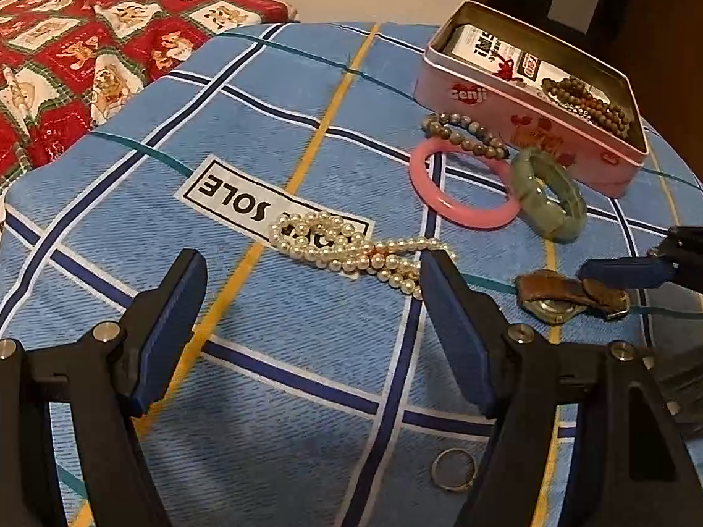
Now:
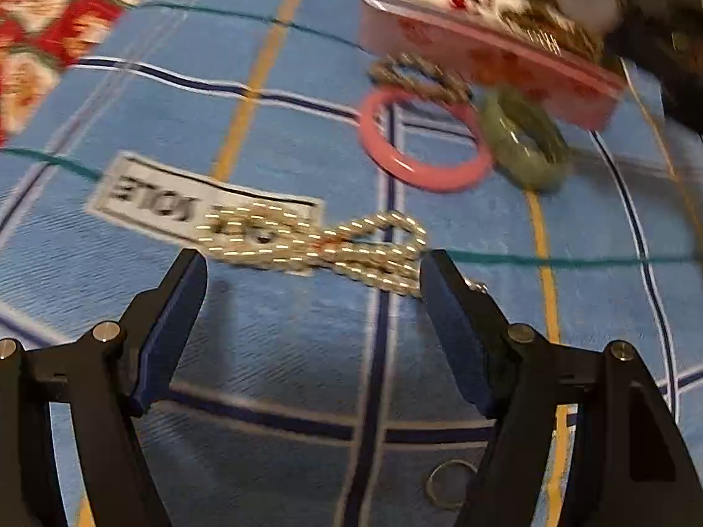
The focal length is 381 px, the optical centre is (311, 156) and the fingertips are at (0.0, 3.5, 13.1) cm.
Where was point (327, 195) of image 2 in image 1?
[379, 218]
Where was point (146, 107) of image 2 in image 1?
[230, 122]
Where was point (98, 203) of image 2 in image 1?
[183, 193]
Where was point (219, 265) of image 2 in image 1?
[283, 259]
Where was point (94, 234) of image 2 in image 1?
[178, 217]
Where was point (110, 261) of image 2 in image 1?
[190, 240]
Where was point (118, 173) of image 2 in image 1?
[203, 172]
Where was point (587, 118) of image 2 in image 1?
[607, 185]
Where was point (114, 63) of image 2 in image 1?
[205, 80]
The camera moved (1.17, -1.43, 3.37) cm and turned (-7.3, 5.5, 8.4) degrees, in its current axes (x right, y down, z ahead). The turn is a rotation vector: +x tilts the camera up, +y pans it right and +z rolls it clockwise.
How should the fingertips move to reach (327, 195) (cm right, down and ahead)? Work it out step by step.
Same point in image 1: (379, 218)
Lens distortion: small
With the camera's turn undone = (379, 218) rotated by (7.3, -5.5, -8.4) degrees = (346, 161)
Disparity in y = 161 - 195 = -34 px
Pixels from centre = 161 - 156 = 5 px
Depth = (focal length × move down - pixels from centre × move ahead) / disparity = (381 × (-1.43) - 5 × 3.37) / (-34) = (-544.83 - 16.85) / (-34) = -561.68 / (-34) = 16.5 cm
Right of the camera = (x - centre x) × depth / focal length = (327 - 311) × 16.5 / 381 = 0.7 cm
Down from the camera = (y - centre y) × depth / focal length = (195 - 156) × 16.5 / 381 = 1.7 cm
Offset = (right, down, depth) - fingertips = (0.7, 1.7, 16.5) - (0.0, 3.5, 13.1) = (0.7, -1.8, 3.4) cm
Would the fingertips close on that exact spot? no
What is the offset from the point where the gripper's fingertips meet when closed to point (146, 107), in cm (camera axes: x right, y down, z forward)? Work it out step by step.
Same point in image 1: (230, 122)
Lens distortion: too large to triangulate
Depth by eye ≈ 18.8 cm
Right of the camera ≈ -8.8 cm
Down from the camera ≈ -2.6 cm
Offset = (right, down, depth) - fingertips = (-8.8, -2.6, 18.8) - (0.0, 3.5, 13.1) = (-8.8, -6.1, 5.7) cm
Would the fingertips close on that exact spot? no
